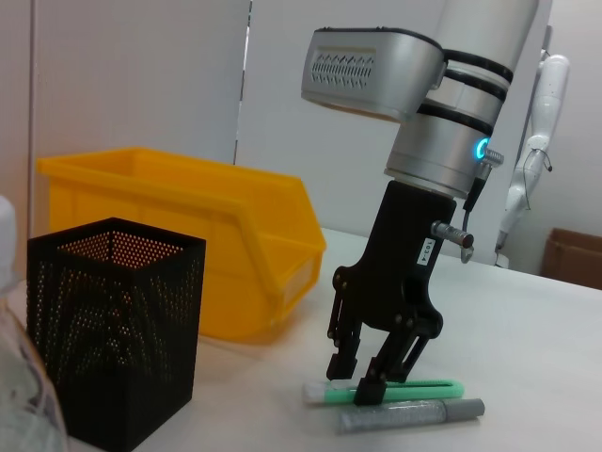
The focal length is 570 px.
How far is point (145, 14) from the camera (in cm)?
62.8
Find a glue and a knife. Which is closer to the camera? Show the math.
Glue: pixel (414, 414), depth ~ 38.2 cm
Knife: pixel (414, 386), depth ~ 42.4 cm
Compare the depths: 38.2 < 42.4
Answer: glue
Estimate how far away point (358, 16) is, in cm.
79.5
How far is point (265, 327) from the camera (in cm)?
44.7
